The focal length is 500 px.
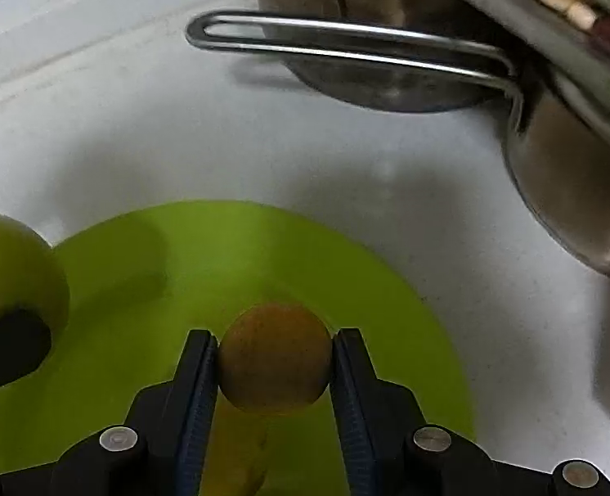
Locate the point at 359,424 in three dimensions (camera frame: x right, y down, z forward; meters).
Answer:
(0.010, 0.032, 0.087)

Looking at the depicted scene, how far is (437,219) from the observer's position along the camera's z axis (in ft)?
0.803

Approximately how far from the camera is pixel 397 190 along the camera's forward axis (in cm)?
25.6

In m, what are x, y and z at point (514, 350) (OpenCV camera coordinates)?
(0.091, 0.046, 0.204)

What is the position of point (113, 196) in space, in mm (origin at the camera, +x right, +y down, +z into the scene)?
(-105, -28, 263)

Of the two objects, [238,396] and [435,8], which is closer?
[238,396]

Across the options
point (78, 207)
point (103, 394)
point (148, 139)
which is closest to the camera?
point (103, 394)

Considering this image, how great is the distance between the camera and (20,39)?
317mm

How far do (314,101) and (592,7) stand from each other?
19.5cm

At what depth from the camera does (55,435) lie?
0.184 meters

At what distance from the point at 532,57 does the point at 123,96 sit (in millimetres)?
251

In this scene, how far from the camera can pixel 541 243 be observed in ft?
0.764

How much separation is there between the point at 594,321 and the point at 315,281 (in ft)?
0.436

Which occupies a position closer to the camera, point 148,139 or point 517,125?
point 517,125

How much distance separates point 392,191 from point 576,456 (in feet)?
0.513

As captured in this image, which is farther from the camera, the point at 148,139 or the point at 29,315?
the point at 148,139

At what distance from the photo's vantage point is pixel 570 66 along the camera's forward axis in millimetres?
126

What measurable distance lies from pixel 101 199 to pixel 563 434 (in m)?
0.257

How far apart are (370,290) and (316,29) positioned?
0.406ft

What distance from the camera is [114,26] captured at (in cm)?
34.9

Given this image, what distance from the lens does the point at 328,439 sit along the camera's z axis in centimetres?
18.2

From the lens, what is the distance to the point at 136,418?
0.086 metres

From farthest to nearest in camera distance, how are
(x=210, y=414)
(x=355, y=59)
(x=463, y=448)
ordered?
(x=355, y=59)
(x=210, y=414)
(x=463, y=448)
